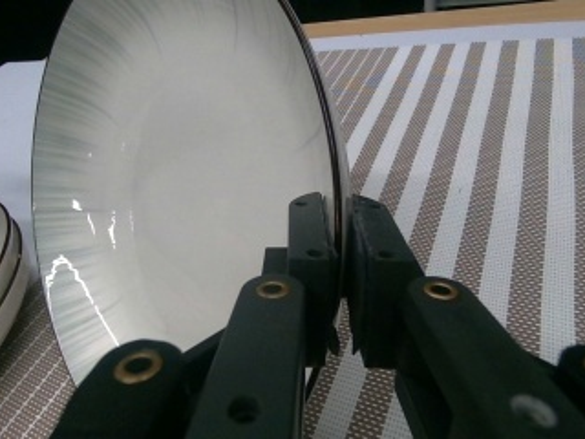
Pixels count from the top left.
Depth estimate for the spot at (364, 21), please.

Around 42.4 cm.

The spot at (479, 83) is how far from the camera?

Estimated at 26.1 cm.

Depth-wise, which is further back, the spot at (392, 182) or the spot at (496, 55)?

The farther one is the spot at (496, 55).

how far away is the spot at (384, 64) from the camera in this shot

31.3 cm or so.

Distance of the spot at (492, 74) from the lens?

That's 26.4 cm.

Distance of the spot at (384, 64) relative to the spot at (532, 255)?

Around 20.5 cm.

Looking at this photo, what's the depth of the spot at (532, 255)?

That's 16.4 cm.

